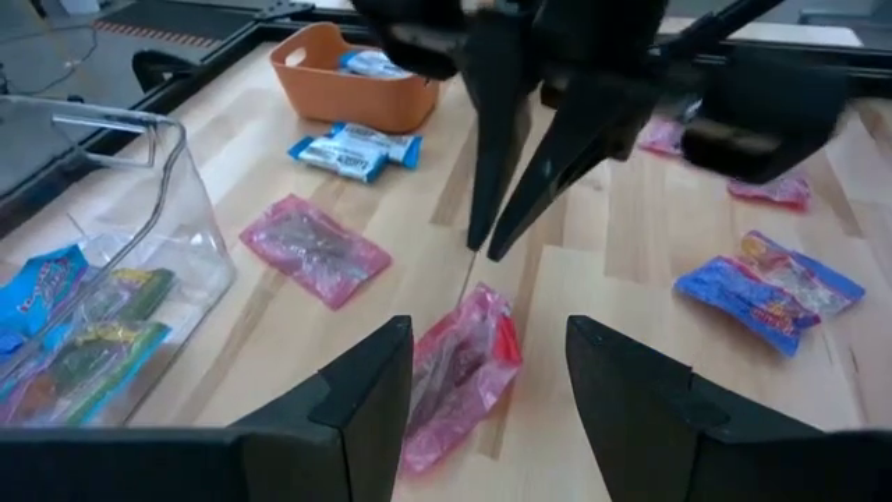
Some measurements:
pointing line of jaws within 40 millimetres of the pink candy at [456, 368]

no

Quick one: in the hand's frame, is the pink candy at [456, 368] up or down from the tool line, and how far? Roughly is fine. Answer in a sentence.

The TCP, moving up or down in the gripper frame to center on the pink candy at [456, 368], needs to go 94 millimetres down.

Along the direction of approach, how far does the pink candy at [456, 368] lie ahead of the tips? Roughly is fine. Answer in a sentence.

Ignoring sideways offset, the pink candy at [456, 368] is ahead of the fingertips along the tool axis by 124 millimetres.

